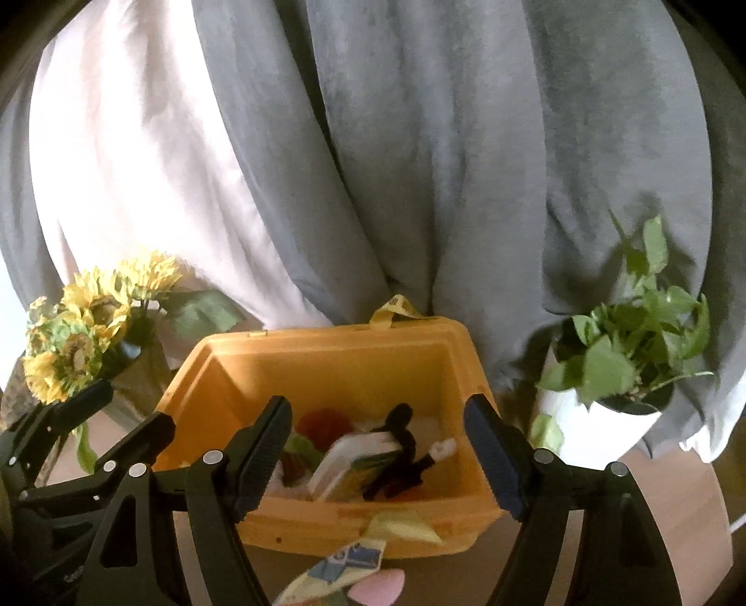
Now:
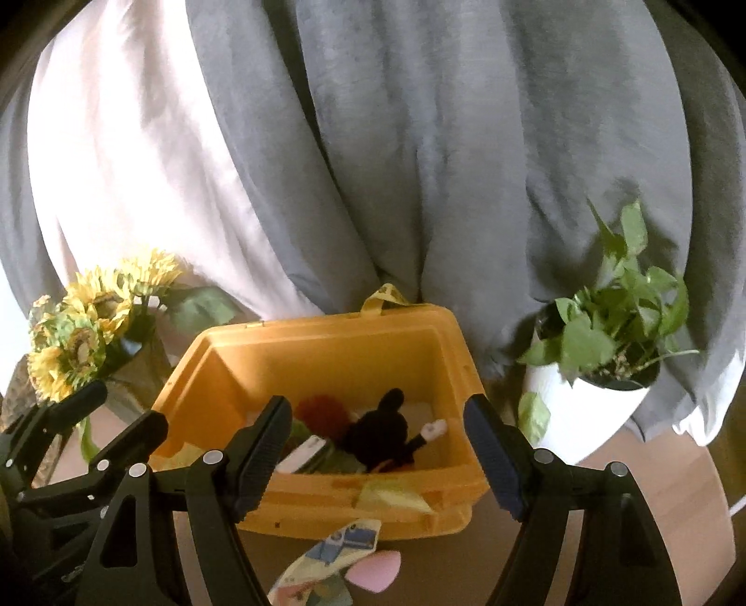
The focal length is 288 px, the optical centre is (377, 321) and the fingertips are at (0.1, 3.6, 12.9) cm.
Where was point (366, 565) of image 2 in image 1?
[369, 584]
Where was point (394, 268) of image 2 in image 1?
[404, 277]
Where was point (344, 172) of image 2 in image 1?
[355, 174]
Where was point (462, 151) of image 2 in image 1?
[482, 156]
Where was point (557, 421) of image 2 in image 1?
[570, 442]
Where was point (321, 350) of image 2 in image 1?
[327, 362]
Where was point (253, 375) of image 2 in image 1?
[256, 386]
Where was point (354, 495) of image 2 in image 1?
[362, 525]
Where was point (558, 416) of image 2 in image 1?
[572, 438]
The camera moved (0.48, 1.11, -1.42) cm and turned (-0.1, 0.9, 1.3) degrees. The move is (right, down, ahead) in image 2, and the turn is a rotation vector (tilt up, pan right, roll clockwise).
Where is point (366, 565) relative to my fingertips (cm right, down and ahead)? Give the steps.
In image 1: (369, 584)
Lens distortion: too large to triangulate
Depth by eye ≈ 17.6 cm
Right of the camera ≈ -0.9 cm
Down from the camera ≈ 20.4 cm
From the fingertips = (right, down, depth) − fingertips = (-0.9, 20.4, 17.6) − (0.1, 3.6, 12.9) = (-1.0, 16.8, 4.7) cm
Would the fingertips close on that exact spot? no
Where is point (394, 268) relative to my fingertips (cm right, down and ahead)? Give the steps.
In image 1: (404, 277)
Lens distortion: small
With the camera's turn undone = (404, 277) rotated by (0.1, -0.9, -1.3) degrees = (398, 276)
Parallax in y = 276 − 268 = 8 px, too small to triangulate
Depth by eye ≈ 32.5 cm
Right of the camera = (x − centre x) × depth ÷ focal length = (394 − 377) × 32.5 ÷ 288 = 1.9 cm
Down from the camera = (y − centre y) × depth ÷ focal length = (268 − 321) × 32.5 ÷ 288 = -6.0 cm
From the fingertips = (right, down, depth) − fingertips = (1.9, -6.0, 32.5) − (0.1, 3.6, 12.9) = (1.8, -9.6, 19.6) cm
Would the fingertips close on that exact spot? no
